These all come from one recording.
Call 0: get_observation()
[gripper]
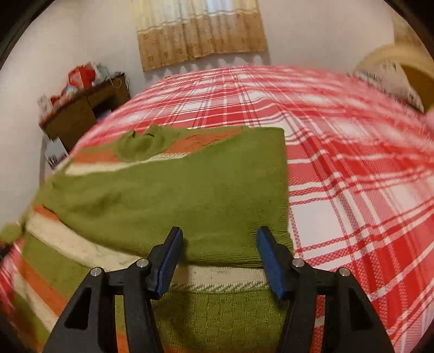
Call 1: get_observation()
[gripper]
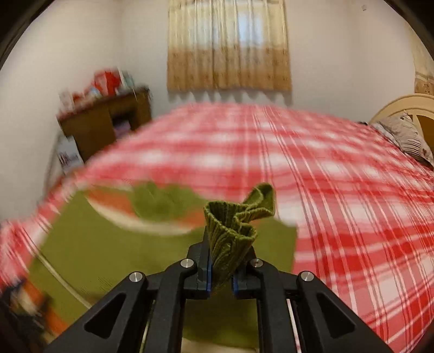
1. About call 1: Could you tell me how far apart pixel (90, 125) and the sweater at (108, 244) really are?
around 142.5cm
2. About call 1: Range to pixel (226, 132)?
around 53.7cm
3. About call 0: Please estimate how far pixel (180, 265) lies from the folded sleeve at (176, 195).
around 6.6cm
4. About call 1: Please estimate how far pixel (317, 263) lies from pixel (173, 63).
around 213.9cm
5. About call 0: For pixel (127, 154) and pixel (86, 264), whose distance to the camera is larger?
pixel (127, 154)
